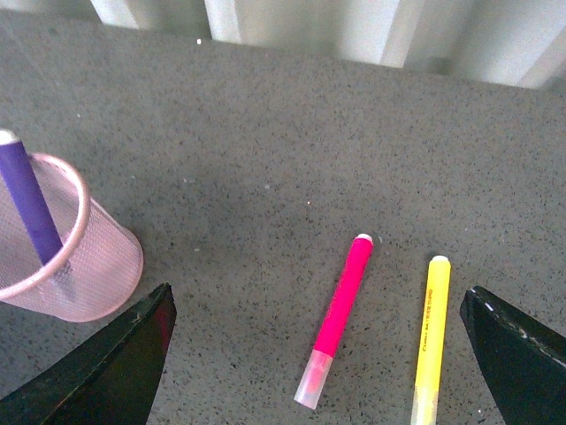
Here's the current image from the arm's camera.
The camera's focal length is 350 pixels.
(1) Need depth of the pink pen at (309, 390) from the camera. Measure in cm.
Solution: 23.2 cm, roughly.
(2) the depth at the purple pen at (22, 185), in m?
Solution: Close to 0.200 m.
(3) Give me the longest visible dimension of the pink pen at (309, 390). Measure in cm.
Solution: That's around 12.9 cm.
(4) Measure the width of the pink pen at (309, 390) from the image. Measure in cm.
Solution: Something like 1.5 cm.
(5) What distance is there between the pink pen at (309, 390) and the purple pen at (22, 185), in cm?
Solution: They're about 21.6 cm apart.
